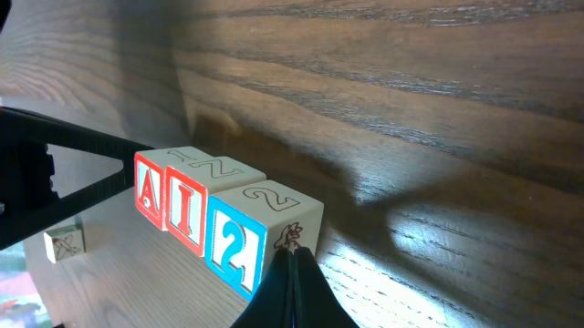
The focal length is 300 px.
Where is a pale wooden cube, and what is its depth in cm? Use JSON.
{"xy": [64, 238], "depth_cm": 32.4}
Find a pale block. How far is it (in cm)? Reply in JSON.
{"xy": [197, 179], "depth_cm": 11.0}
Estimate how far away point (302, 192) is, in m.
0.114
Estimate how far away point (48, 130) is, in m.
0.131
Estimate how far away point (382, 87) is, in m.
0.088
